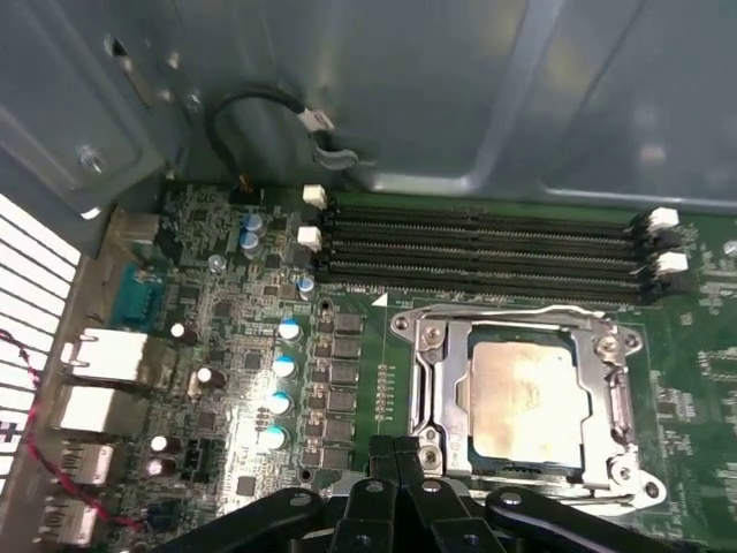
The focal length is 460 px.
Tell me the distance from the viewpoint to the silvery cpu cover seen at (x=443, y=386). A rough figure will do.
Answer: approx. 17 cm
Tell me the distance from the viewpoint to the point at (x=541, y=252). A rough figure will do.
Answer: approx. 20 cm
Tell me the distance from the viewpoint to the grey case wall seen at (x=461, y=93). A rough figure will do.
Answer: approx. 16 cm
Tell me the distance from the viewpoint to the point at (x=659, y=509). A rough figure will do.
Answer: approx. 16 cm
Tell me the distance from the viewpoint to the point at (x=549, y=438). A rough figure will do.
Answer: approx. 16 cm
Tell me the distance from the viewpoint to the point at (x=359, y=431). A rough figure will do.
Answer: approx. 17 cm
